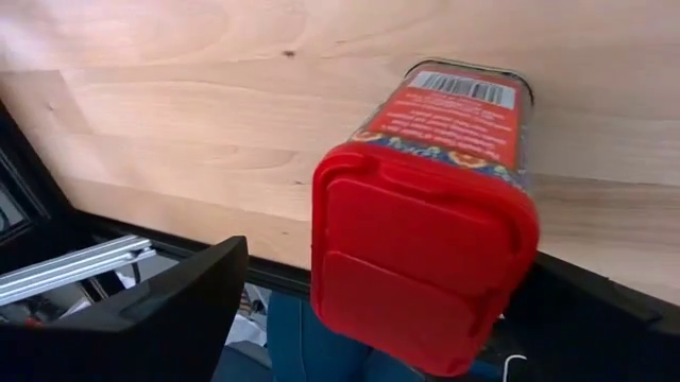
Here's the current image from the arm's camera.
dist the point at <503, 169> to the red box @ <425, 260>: 2.5 cm
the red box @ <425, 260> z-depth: 7.5 cm
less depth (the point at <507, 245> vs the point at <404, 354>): the point at <507, 245>
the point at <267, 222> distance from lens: 23.1 cm
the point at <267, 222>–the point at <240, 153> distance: 5.2 cm
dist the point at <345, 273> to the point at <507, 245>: 3.9 cm
